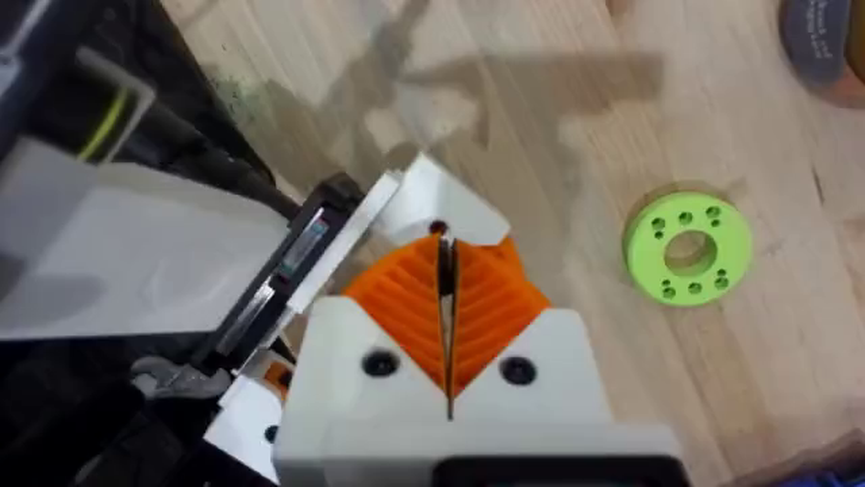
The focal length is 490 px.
The green mounting disc measures 89 mm across.
The green mounting disc appears at a camera distance of 375 mm.
